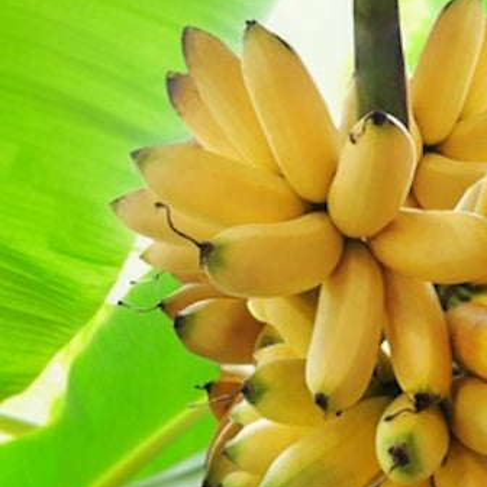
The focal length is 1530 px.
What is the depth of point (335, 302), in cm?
87.6
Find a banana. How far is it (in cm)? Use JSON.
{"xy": [290, 112], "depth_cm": 88.5}
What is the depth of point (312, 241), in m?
0.873
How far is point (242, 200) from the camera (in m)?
0.888
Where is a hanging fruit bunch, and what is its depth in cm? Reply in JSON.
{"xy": [392, 316], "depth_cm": 89.4}
